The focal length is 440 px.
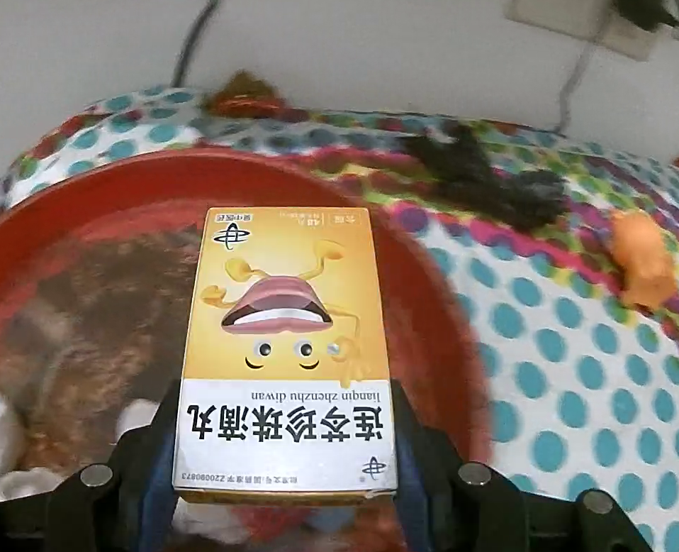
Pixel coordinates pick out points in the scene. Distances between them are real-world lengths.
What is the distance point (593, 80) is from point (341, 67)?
257mm

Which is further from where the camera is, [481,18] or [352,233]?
[481,18]

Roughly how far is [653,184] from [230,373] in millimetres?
490

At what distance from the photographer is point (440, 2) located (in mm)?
309

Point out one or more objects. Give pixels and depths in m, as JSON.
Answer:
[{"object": "red basin", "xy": [430, 281], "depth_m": 0.230}, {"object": "yellow medicine box", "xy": [285, 359], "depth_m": 0.108}]

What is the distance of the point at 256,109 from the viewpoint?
36.3 cm

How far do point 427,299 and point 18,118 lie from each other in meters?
0.453

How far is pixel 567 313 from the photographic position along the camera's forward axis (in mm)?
269

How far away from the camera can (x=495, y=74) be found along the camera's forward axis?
0.362 m

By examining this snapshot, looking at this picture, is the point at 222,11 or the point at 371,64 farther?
the point at 371,64

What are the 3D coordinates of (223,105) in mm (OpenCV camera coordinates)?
(-99, -151, 355)

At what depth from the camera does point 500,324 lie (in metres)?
0.258

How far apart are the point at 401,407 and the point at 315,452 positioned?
24 millimetres

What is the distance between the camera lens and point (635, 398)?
23.3 cm

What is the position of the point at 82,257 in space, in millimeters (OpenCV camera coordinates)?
(-172, -13, 257)

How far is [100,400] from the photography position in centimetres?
20.1

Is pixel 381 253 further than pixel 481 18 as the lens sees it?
No

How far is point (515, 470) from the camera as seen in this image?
0.203 m
